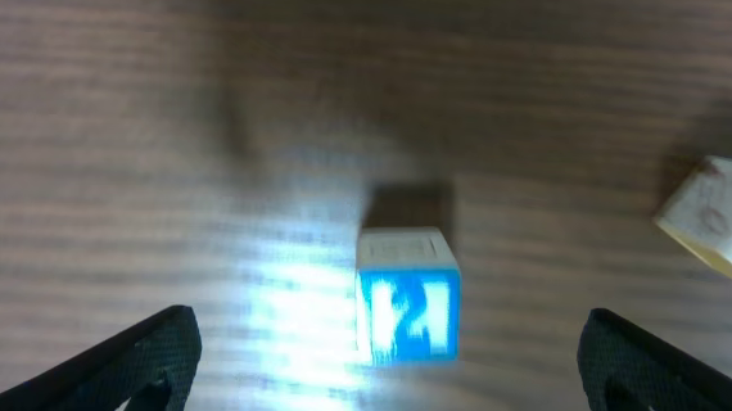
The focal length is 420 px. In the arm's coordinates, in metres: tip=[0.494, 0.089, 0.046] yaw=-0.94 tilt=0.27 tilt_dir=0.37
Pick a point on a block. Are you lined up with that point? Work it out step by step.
Block: pixel (406, 263)
Where the gripper would land: (376, 287)
Gap right in the picture ~ 0.009 m
Gap up in the picture ~ 0.005 m
Picture right, in the arm's axes = (cos(yaw), sin(yaw)) = (cos(-0.94), sin(-0.94)) = (0.590, -0.808)
Picture up, in the arm's axes = (-sin(yaw), cos(yaw)) = (0.808, 0.590)
Move = gap right * picture right + gap up * picture up = 0.009 * (0.590, -0.808) + 0.005 * (0.808, 0.590) = (0.009, -0.004) m
Target = tip + move = (0.494, 0.089) + (0.009, -0.004) = (0.503, 0.085) m
Length of the move = sqrt(0.009**2 + (-0.004)**2) = 0.010 m
Lined up (within 0.02 m)? 0.010 < 0.02, so yes
